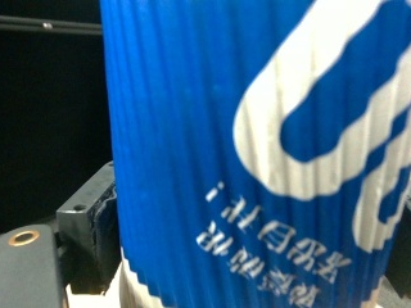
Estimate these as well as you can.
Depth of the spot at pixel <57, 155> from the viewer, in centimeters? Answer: About 122.9 cm
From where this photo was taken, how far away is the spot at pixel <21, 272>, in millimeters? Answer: About 54 mm
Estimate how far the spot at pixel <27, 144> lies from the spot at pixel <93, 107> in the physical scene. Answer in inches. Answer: About 11.7 in
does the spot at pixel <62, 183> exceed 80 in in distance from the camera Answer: No
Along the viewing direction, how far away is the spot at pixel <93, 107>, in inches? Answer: About 49.8 in
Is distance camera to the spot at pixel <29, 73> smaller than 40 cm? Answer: No
